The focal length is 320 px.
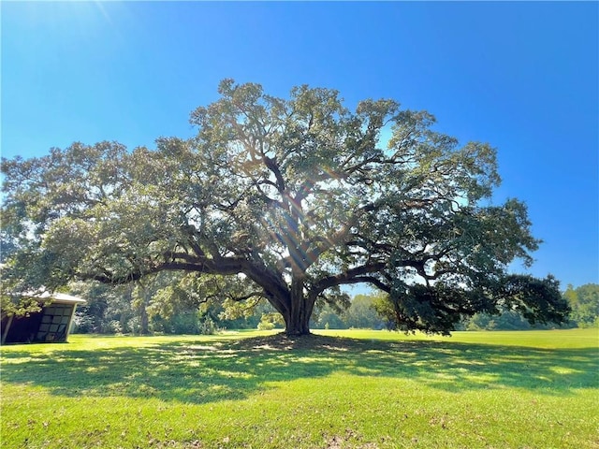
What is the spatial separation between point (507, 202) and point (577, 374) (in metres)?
11.2

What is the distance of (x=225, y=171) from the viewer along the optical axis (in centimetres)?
1587

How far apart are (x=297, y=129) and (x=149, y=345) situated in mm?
12614

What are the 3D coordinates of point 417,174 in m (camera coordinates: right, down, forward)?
(5.56, -2.35, 15.26)

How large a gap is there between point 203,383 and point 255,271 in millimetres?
10996

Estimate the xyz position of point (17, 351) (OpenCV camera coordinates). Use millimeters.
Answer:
(-10546, 4739, 12141)

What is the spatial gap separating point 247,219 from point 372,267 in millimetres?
7781

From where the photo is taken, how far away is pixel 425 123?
55.6 feet

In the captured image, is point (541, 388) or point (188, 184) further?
point (188, 184)

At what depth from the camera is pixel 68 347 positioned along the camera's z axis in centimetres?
1421

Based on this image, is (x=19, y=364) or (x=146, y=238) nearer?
(x=19, y=364)

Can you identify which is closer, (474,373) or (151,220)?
(474,373)

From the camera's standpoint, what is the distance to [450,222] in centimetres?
1533

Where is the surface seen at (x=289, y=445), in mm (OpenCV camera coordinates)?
(-109, 2458, 3607)

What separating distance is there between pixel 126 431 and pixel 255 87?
14437 mm

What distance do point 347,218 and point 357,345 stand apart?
5714 millimetres

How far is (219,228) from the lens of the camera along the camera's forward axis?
13.1 meters

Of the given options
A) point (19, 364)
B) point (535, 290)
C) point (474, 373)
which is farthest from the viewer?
point (535, 290)

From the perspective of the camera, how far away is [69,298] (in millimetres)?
18391

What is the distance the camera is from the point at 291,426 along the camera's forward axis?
404 centimetres

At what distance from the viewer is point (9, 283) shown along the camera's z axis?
11.7 metres

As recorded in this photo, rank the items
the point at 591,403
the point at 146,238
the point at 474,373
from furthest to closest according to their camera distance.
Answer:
the point at 146,238 → the point at 474,373 → the point at 591,403

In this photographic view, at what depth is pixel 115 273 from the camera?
1169cm
